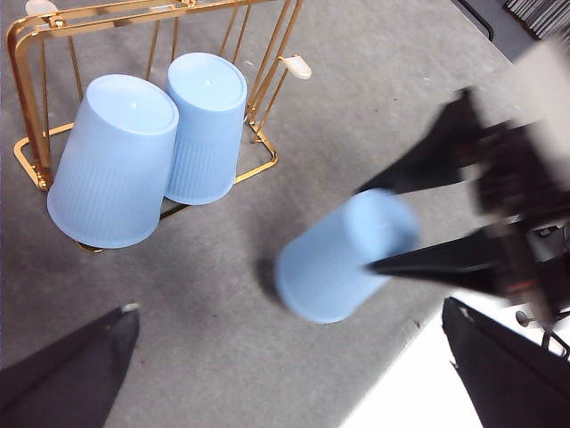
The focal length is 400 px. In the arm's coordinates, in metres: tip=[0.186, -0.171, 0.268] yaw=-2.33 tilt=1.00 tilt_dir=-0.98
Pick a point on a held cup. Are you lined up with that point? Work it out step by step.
Held cup: at (338, 259)
Going straight down, the gripper lands at: (190, 425)
Gap right in the image ≈ 0.074 m
Gap up in the image ≈ 0.089 m
Image right, in the arm's axes = (cos(yaw), sin(yaw)) = (cos(-2.33), sin(-2.33)) = (-0.688, -0.725)
Image up, in the arm's axes = (-sin(yaw), cos(yaw)) = (0.725, -0.688)
Move = gap right × image right + gap up × image up = 0.074 × (-0.688, -0.725) + 0.089 × (0.725, -0.688) = (0.014, -0.115) m
Target = tip + move = (0.186, -0.171) + (0.014, -0.115) = (0.200, -0.286) m
Length of the move = √(0.014² + (-0.115)²) = 0.116 m
Lined up (within 0.02 m)? 0.116 ≥ 0.02, so no
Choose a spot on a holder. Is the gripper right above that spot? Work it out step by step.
Holder: at (28, 37)
Going straight down, the gripper lands at: (190, 425)
Gap right in the image ≈ -0.134 m
Gap up in the image ≈ 0.160 m
Image right, in the arm's axes = (cos(yaw), sin(yaw)) = (cos(-2.33), sin(-2.33)) = (-0.688, -0.725)
Image up, in the arm's axes = (-sin(yaw), cos(yaw)) = (0.725, -0.688)
Move = gap right × image right + gap up × image up = -0.134 × (-0.688, -0.725) + 0.160 × (0.725, -0.688) = (0.208, -0.013) m
Target = tip + move = (0.186, -0.171) + (0.208, -0.013) = (0.394, -0.184) m
Length of the move = √(0.208² + (-0.013)²) = 0.208 m
Lined up (within 0.02 m)? 0.208 ≥ 0.02, so no
